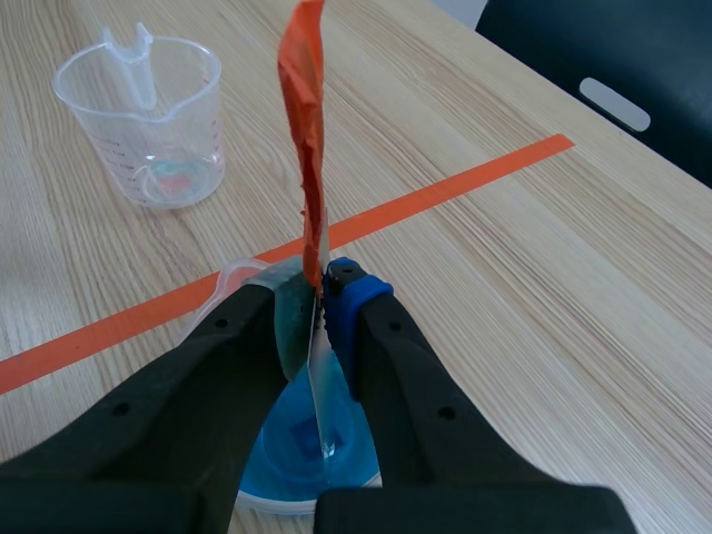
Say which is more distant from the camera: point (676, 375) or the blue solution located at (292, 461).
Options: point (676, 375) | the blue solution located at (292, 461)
point (676, 375)
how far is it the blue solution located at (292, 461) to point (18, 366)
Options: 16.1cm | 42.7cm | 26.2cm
16.1cm
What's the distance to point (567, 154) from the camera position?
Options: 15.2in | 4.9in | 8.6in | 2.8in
15.2in
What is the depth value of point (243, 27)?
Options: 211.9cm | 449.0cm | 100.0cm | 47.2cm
47.2cm
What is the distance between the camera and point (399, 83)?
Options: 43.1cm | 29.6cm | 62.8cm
43.1cm
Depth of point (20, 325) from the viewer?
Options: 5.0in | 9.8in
9.8in
